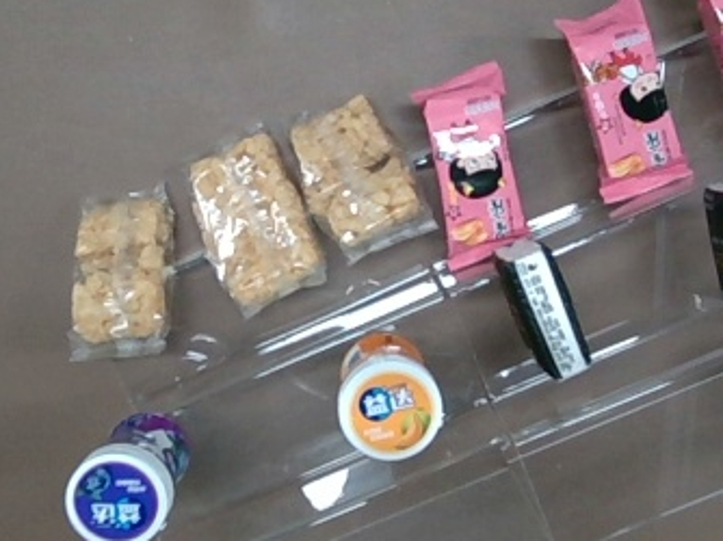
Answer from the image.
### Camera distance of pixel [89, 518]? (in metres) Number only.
0.441

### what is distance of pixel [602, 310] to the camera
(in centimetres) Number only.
60.7

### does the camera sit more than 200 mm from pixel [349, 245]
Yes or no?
yes

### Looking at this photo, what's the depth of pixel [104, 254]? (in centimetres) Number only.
56.3

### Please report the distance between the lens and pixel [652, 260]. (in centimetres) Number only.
60.4

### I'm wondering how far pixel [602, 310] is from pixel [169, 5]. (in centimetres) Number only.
37.7

